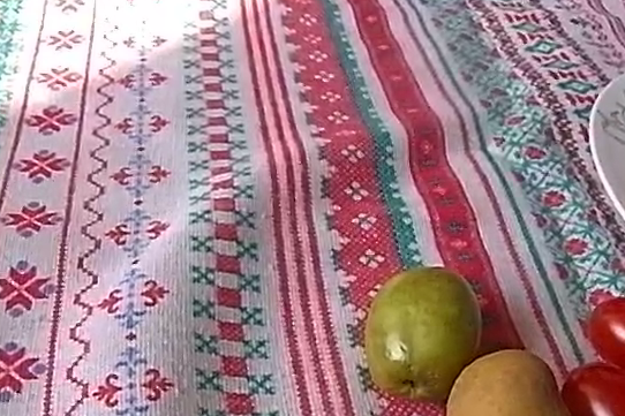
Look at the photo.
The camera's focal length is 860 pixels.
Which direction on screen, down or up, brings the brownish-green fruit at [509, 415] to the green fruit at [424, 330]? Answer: up
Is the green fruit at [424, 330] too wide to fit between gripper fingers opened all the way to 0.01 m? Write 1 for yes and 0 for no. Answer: 1
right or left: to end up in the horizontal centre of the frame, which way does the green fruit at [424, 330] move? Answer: left
